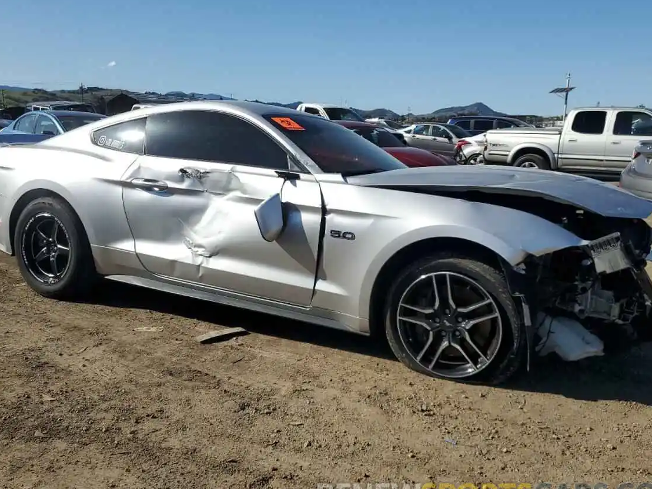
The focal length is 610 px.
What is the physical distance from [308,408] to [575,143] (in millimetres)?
12070

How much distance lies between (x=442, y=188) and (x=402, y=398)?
47.5 inches

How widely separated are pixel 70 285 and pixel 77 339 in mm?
723

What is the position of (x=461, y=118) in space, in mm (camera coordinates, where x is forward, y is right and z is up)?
(23893, 5328, 4969)

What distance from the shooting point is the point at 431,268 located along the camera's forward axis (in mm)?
3346

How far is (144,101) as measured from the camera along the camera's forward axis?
57.0 ft

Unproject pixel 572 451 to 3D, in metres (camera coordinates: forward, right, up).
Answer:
(2.80, 1.14, -0.95)

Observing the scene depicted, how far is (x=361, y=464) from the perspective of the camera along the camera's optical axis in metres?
2.66

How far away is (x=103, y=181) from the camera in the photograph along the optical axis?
438cm

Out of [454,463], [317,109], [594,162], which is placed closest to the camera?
[454,463]

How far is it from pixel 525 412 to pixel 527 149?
11.6 metres

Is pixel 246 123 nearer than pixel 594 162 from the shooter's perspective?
Yes

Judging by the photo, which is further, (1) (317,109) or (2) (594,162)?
(1) (317,109)

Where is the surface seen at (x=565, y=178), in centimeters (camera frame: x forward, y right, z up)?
(381, 150, 41)

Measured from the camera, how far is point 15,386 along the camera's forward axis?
10.9 feet

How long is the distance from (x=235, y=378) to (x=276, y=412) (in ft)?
1.52

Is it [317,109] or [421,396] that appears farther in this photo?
[317,109]

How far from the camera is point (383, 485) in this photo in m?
2.51

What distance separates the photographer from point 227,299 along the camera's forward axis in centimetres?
402

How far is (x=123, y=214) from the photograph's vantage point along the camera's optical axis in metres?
4.29

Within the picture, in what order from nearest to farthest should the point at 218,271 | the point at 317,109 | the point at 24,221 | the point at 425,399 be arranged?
the point at 425,399 → the point at 218,271 → the point at 24,221 → the point at 317,109

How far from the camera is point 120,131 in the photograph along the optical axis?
4.55 metres

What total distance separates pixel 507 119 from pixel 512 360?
70.1 feet
